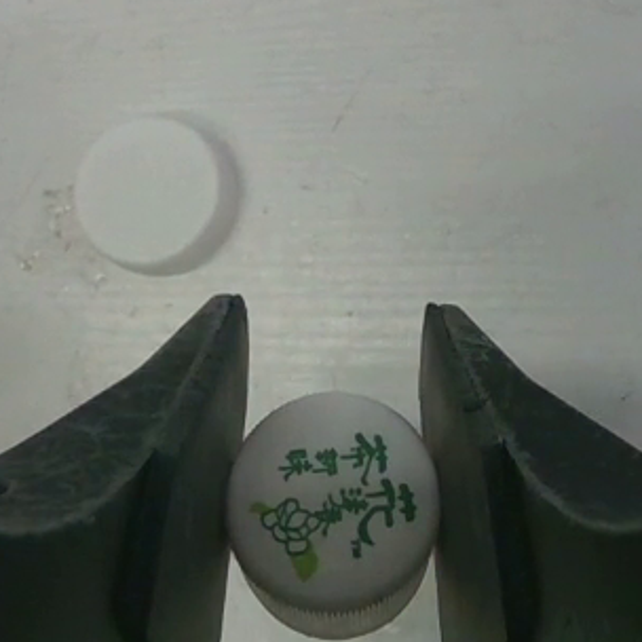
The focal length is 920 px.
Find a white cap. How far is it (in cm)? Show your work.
Position in the image: (330, 480)
Opposite edges: (332, 393), (332, 638)
Size in pixels = 638 - 393 = 245 px
Actual size ≈ 3.1 cm
Distance = focal length · actual size / size in pixels = 920 · 3.1 / 245 = 11.6 cm
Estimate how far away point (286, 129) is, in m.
0.238
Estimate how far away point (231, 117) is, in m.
0.240
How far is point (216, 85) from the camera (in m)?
0.243
